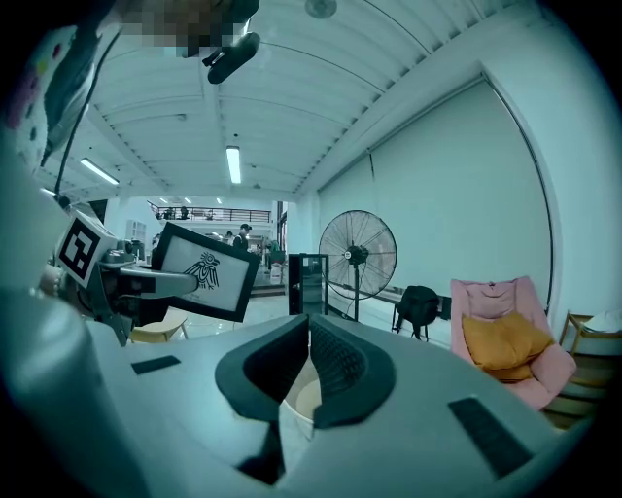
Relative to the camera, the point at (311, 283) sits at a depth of 1.95 metres.
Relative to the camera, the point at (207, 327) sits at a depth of 1.77 metres.
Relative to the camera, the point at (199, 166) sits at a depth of 2.49 metres.
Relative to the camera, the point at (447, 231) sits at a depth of 1.07 metres.
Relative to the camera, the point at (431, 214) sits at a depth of 1.20 metres.
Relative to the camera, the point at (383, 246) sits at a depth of 1.06 metres.
